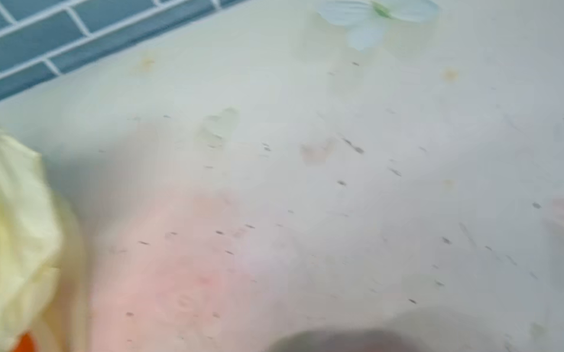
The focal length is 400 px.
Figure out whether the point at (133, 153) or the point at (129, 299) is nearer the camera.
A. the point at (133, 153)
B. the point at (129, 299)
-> B. the point at (129, 299)
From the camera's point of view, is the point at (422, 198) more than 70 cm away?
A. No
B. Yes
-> A. No
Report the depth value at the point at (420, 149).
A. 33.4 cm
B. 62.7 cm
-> A. 33.4 cm
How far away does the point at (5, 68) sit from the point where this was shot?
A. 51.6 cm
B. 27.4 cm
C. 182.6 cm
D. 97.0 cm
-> A. 51.6 cm
